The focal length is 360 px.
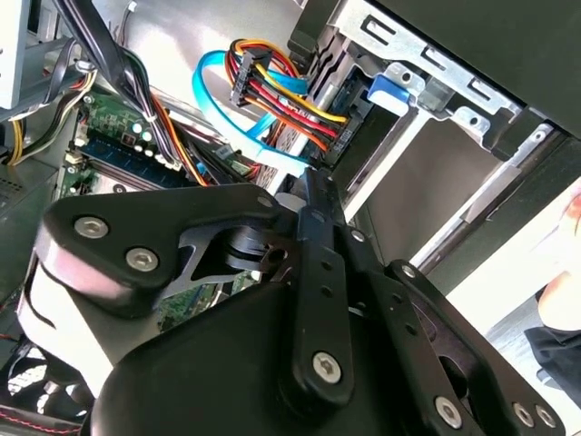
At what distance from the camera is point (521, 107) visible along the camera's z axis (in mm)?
136

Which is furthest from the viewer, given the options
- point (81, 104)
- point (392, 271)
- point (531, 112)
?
point (81, 104)

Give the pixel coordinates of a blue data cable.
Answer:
(219,109)

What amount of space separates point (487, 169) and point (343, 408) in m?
0.15

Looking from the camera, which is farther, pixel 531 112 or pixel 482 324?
pixel 482 324

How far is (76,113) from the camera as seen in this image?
0.30 m

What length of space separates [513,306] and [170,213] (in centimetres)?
47.2

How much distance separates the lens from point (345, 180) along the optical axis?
0.569 feet

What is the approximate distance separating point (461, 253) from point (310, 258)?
108 millimetres

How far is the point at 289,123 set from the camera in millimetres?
152

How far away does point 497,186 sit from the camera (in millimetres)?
155

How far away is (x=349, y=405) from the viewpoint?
2.62 inches

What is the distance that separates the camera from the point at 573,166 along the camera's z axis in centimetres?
14.3

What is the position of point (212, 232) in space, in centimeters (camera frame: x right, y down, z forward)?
(-2.1, 0.5, 9.9)

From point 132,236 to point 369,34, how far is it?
0.10 meters

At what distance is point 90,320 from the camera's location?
0.225 ft

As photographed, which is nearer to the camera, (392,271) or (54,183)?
(392,271)

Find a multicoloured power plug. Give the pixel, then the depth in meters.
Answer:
(250,76), 0.148 meters

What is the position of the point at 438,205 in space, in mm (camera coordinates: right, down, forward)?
(89, -6, 212)
